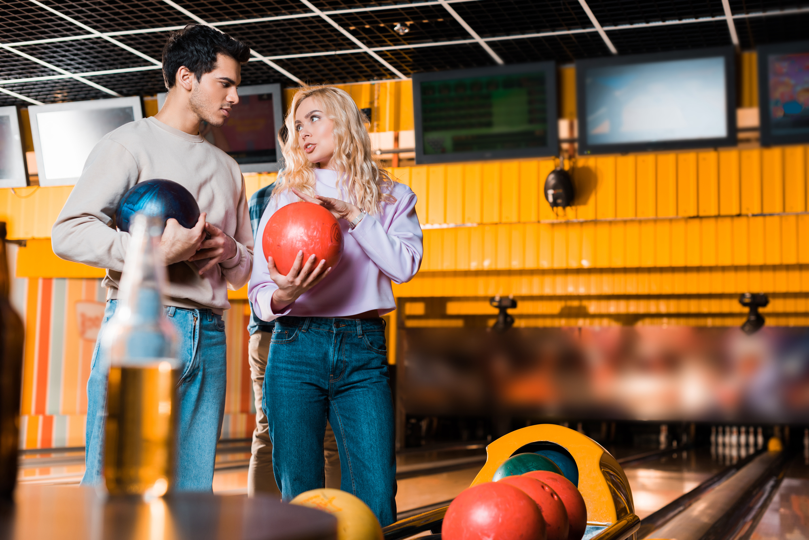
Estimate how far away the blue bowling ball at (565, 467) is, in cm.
209.2
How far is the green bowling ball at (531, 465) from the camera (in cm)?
189.5
